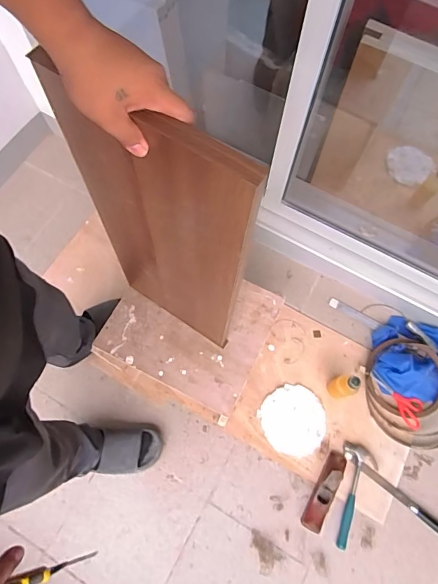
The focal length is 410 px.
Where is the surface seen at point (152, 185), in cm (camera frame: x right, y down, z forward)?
(-7.7, -12.5, 46.7)

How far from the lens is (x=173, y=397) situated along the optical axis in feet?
3.926

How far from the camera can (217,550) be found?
3.554ft

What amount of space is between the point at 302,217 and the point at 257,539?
84.9cm

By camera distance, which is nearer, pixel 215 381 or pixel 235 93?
pixel 215 381

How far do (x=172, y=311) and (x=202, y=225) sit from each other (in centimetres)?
48.9

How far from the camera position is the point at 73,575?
1.046 meters

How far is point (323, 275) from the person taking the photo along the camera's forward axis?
1.304 meters

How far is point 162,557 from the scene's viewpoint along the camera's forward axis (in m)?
1.080

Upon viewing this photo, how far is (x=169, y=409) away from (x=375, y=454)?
1.885ft

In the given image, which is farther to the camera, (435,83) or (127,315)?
(435,83)

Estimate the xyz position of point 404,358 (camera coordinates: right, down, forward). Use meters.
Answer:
(0.523, 0.184, 1.181)

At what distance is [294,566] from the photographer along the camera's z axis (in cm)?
107.2

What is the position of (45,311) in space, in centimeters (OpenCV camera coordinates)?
(-31.5, 3.3, 75.3)

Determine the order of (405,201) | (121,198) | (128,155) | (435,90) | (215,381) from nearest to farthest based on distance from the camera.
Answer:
(128,155) → (121,198) → (215,381) → (405,201) → (435,90)

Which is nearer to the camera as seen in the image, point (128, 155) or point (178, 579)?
point (128, 155)

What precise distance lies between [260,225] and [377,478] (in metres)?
0.760

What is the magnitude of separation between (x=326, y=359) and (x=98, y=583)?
0.800 meters

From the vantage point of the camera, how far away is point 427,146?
4.659 feet

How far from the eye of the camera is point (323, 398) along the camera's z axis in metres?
1.193

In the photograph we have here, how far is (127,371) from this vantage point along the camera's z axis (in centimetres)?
120.9

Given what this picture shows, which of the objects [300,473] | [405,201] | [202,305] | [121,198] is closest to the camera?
[121,198]

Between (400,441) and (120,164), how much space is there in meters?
1.081
